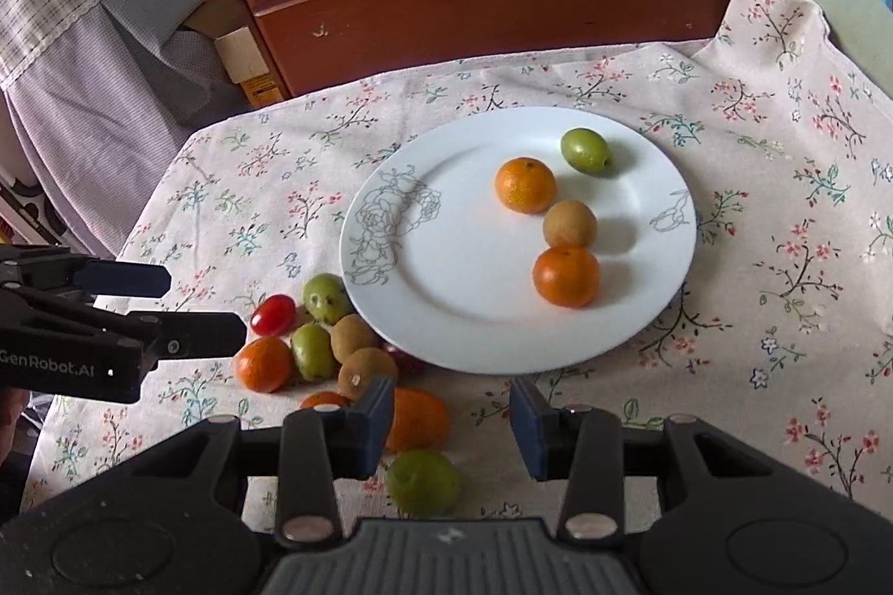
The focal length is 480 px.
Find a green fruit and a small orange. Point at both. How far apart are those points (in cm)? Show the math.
Green fruit: pixel (424, 485), depth ~ 17.8 cm
Small orange: pixel (525, 184), depth ~ 26.6 cm
Difference in the image plane ~ 14.4 cm
Depth difference = 26.6 - 17.8 = 8.8 cm
Distance = sqrt(difference in the image plane**2 + depth difference**2) = sqrt(14.4**2 + 8.8**2) = 16.9 cm
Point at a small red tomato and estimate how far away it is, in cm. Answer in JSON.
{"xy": [277, 310], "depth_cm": 27.1}
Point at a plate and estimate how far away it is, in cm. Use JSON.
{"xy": [435, 260], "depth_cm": 27.5}
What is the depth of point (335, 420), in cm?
9.5
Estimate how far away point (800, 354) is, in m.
0.186
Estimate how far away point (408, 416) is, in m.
0.198
